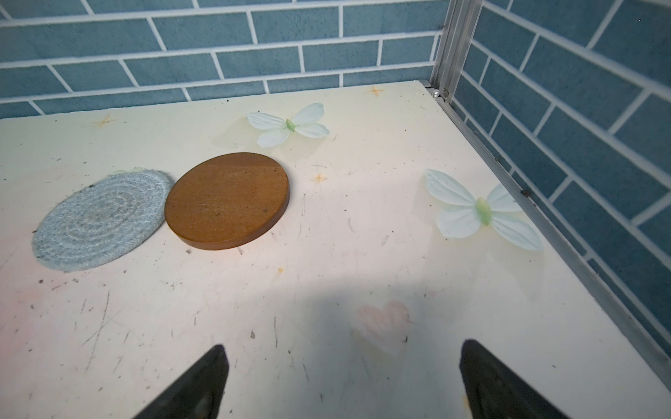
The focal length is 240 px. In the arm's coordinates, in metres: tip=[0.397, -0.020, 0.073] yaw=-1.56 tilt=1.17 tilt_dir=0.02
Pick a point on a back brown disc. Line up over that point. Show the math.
Back brown disc: pixel (227, 201)
Spot straight below the gripper: (340, 381)
Offset right in the picture ~ -0.104 m
Offset up in the picture ~ 0.132 m
Picture right, in the arm's axes = (cos(yaw), sin(yaw)) = (cos(-1.56), sin(-1.56)) = (0.011, -1.000)
Picture up, in the arm's axes = (-sin(yaw), cos(yaw)) = (1.000, 0.011)
Move = offset right * picture right + offset up * picture up = -0.104 * (0.011, -1.000) + 0.132 * (1.000, 0.011) = (0.131, 0.105) m
Goal = tip + move = (0.397, -0.020) + (0.131, 0.105) = (0.528, 0.085) m
Distance to move = sqrt(0.131**2 + 0.105**2) = 0.168 m
Already lined up (within 0.02 m)? 0.168 >= 0.02, so no
